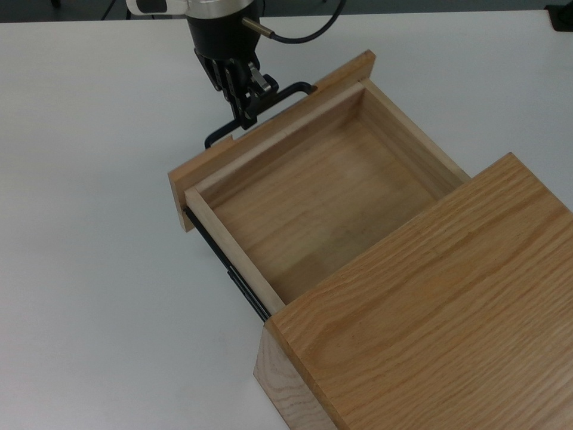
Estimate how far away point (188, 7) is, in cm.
51.4
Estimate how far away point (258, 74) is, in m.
0.58
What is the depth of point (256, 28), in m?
0.56
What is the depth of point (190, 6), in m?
0.51
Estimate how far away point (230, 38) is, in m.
0.54
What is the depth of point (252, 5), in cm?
54.2
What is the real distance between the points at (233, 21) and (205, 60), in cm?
11.8
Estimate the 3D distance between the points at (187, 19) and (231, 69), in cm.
7.5
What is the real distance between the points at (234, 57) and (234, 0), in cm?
6.9
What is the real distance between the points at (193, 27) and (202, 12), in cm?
3.8
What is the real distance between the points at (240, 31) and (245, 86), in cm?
8.2
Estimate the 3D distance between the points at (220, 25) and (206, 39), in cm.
2.4
